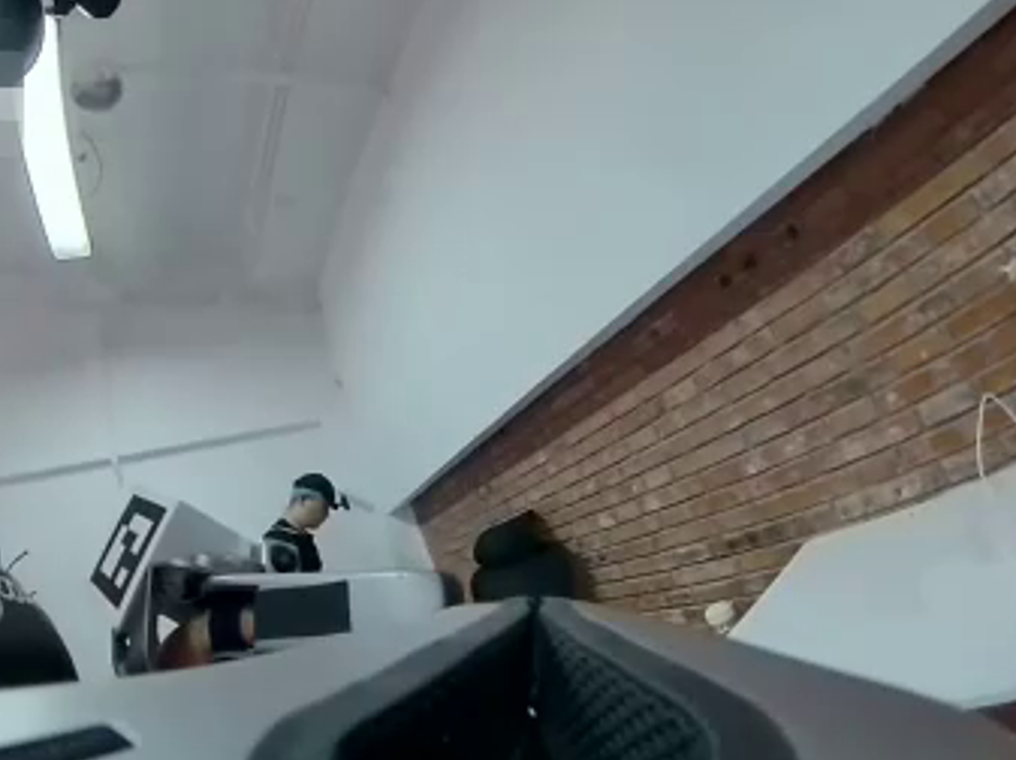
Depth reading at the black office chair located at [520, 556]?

about 166.4 cm

